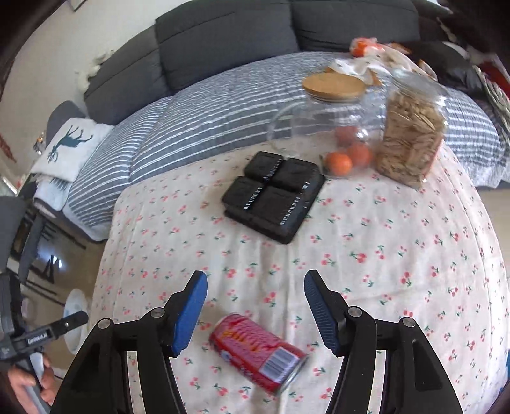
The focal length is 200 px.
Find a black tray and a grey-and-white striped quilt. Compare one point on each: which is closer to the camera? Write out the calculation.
Black tray: at (271, 200), depth ≈ 23.6 cm
Grey-and-white striped quilt: at (223, 112), depth ≈ 36.2 cm
Depths: 23.6 < 36.2
Closer: black tray
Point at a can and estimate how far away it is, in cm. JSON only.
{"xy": [271, 362], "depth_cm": 13.0}
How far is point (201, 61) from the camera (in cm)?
56.8
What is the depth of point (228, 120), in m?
0.35
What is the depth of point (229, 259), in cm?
25.4
